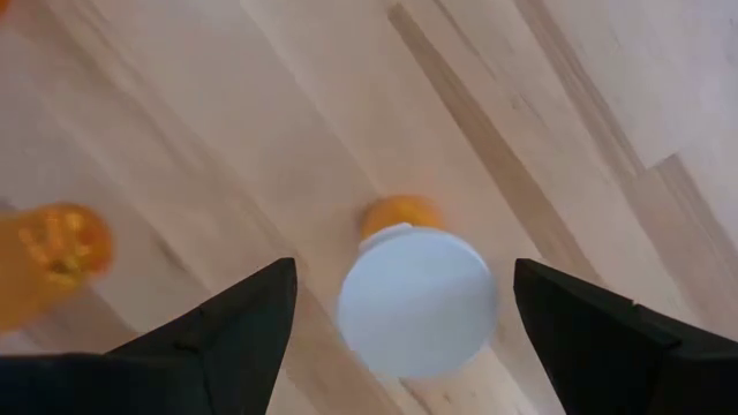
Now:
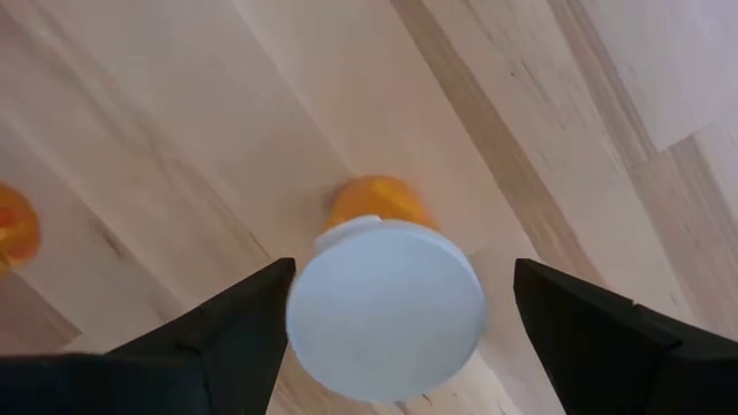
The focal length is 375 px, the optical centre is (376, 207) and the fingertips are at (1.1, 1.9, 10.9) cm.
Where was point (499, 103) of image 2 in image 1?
[504, 130]
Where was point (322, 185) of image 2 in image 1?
[353, 204]
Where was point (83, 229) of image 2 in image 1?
[149, 247]
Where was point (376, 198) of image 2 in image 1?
[401, 214]
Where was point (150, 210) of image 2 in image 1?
[206, 229]
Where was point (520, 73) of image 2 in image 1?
[521, 106]
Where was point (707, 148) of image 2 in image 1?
[690, 165]
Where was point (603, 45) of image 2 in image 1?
[592, 81]
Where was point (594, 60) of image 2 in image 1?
[584, 94]
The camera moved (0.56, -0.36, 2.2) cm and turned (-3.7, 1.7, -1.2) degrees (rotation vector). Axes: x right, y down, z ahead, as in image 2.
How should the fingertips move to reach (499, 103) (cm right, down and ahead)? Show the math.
Match in image 1: (504, 130)
Lens distortion: small
Without the rotation = (504, 130) rotated by (3.7, -1.7, 1.2) degrees = (495, 108)
Parallax in y = 108 − 103 = 5 px, too small to triangulate
Depth ≈ 13.3 cm
Right of the camera = (x − centre x) × depth ÷ focal length = (499 − 376) × 13.3 ÷ 375 = 4.4 cm
Down from the camera = (y − centre y) × depth ÷ focal length = (103 − 207) × 13.3 ÷ 375 = -3.7 cm
From the fingertips = (right, down, depth) − fingertips = (4.4, -3.7, 13.3) − (1.1, 1.9, 10.9) = (3.3, -5.6, 2.4) cm
Would closing now pinch that exact spot? no
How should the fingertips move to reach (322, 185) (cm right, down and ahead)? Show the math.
Match in image 1: (353, 204)
Lens distortion: small
Without the rotation = (353, 204) rotated by (3.7, -1.7, 1.2) degrees = (342, 179)
Parallax in x = 342 − 322 = 20 px
Pixels from centre = 342 − 376 = -34 px
Depth = (focal length × move right − pixels from centre × move ahead) ÷ parallax = (375 × 0.56 − (-34) × 2.2) ÷ 20 = (210 − (-74.8)) ÷ 20 = 284.8 ÷ 20 = 14.2 cm
Right of the camera = (x − centre x) × depth ÷ focal length = (322 − 376) × 14.2 ÷ 375 = -2.0 cm
Down from the camera = (y − centre y) × depth ÷ focal length = (185 − 207) × 14.2 ÷ 375 = -0.8 cm
From the fingertips = (right, down, depth) − fingertips = (-2.0, -0.8, 14.2) − (1.1, 1.9, 10.9) = (-3.1, -2.7, 3.3) cm
Would closing now pinch that exact spot? no
